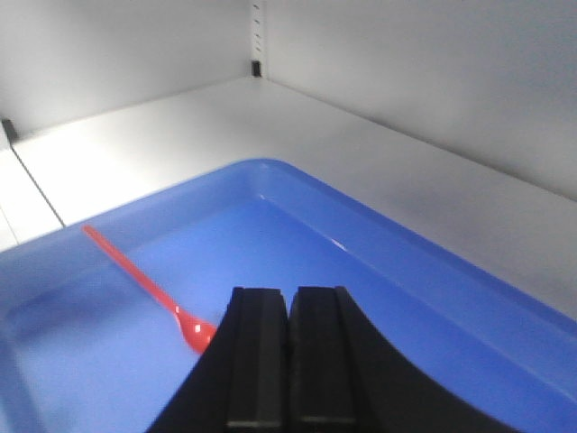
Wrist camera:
(1) Judging from the image, how far is the surface at (509,90) from the surface at (285,257) in millimetres?
Solution: 256 millimetres.
(2) From where this photo was taken, how far away is the surface at (285,257) in millimetres?
Solution: 325 millimetres.
(3) depth of the surface at (450,225)
In millimetres, please.
Solution: 360 millimetres.
(4) Report the depth value at the surface at (100,252). In millimetres, please.
Solution: 316 millimetres.
(5) What depth would a depth sensor at the camera report for the surface at (509,90) in millimetres?
Solution: 402 millimetres.
(6) Camera-to-surface at (133,44) range in millimetres?
Solution: 553 millimetres.
(7) what depth is the surface at (218,17) at
In millimetres, please.
Solution: 608 millimetres.
(8) How far is the surface at (405,171) from where the picture was taken in millimetres?
Solution: 434 millimetres.
